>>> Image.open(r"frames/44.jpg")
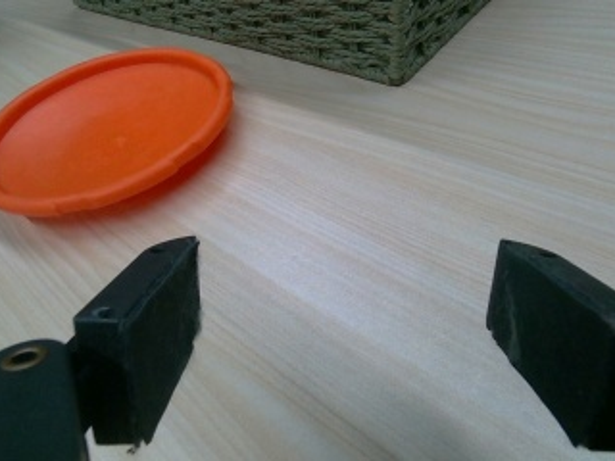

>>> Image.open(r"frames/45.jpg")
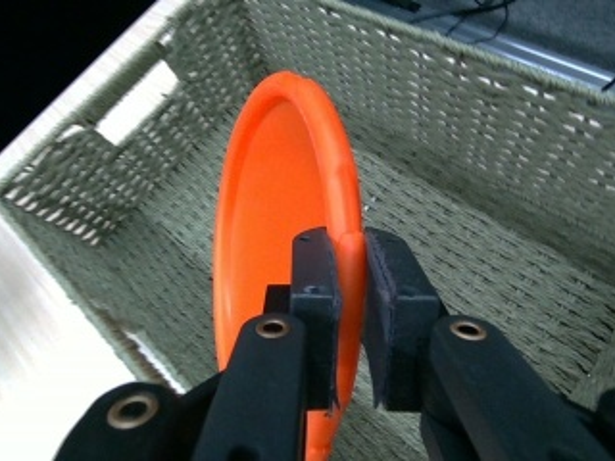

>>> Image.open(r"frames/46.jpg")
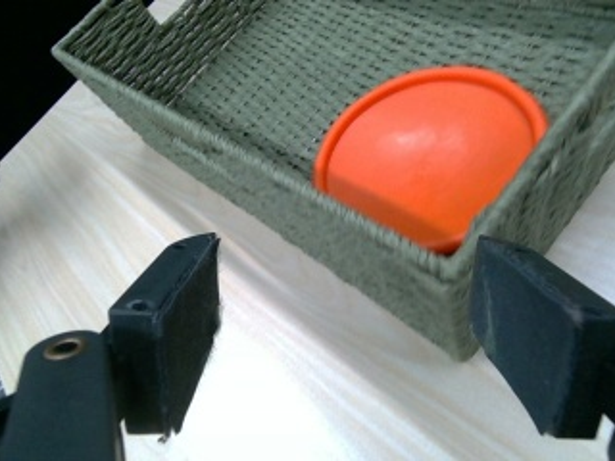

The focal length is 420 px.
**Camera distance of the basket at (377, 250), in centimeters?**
16.0

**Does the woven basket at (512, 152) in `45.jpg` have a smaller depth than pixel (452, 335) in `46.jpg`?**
no

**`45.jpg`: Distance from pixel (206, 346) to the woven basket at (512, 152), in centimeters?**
26.8

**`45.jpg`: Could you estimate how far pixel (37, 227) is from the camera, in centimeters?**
30.5

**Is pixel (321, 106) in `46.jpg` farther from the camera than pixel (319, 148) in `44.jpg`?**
yes

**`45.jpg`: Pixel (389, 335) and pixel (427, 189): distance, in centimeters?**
28.2

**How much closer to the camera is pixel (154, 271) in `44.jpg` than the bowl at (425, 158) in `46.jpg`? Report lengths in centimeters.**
19.6

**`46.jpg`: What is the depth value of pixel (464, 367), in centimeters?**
22.7

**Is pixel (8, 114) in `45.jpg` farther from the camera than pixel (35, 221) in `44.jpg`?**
yes

